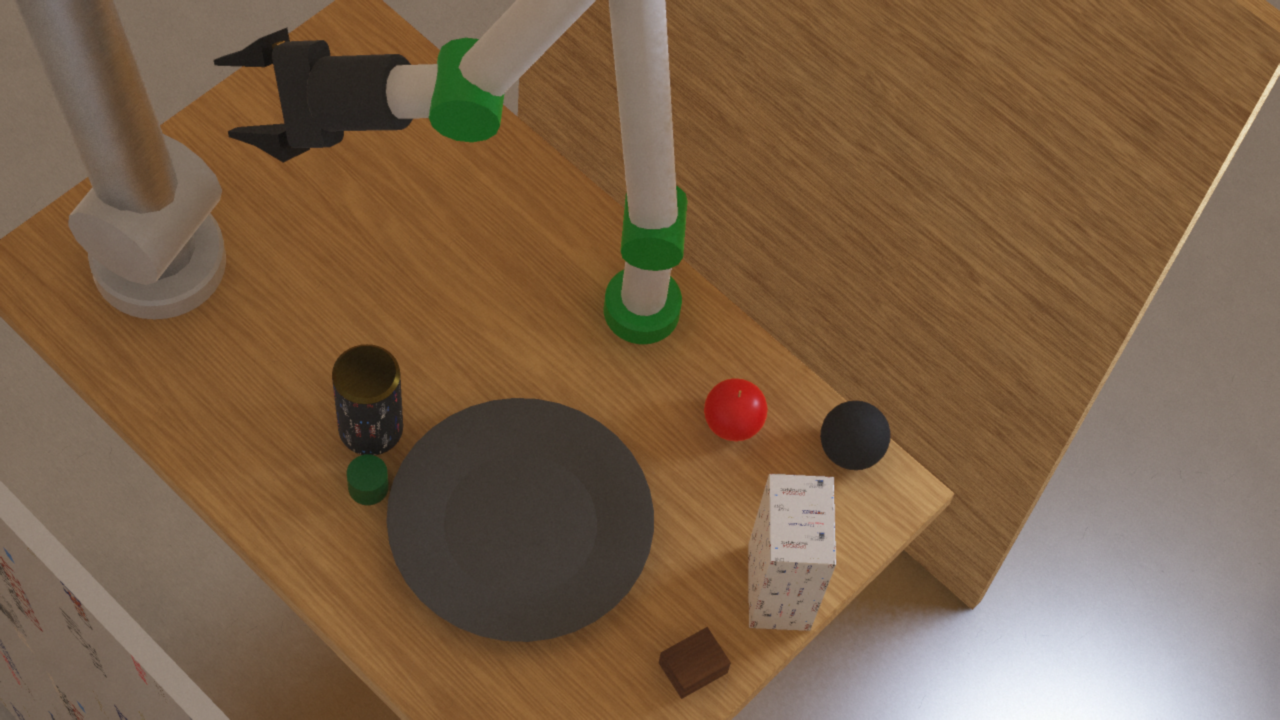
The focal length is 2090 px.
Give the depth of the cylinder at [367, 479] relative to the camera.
I'd estimate 207 cm.

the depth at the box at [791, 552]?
It's roughly 192 cm from the lens.

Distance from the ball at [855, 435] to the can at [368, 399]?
~49 cm

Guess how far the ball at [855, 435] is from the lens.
210 cm.

